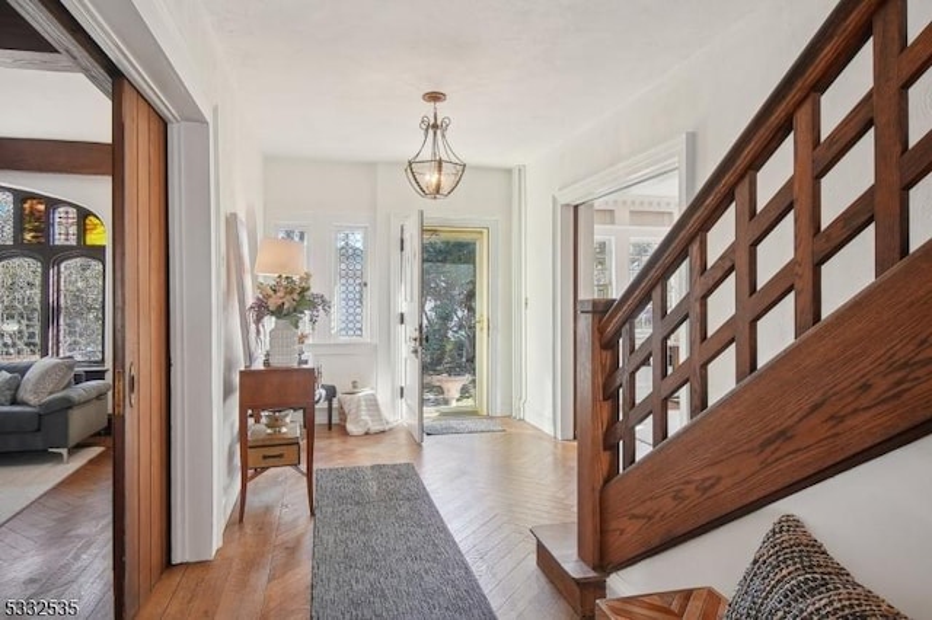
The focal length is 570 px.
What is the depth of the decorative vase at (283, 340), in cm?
345.7
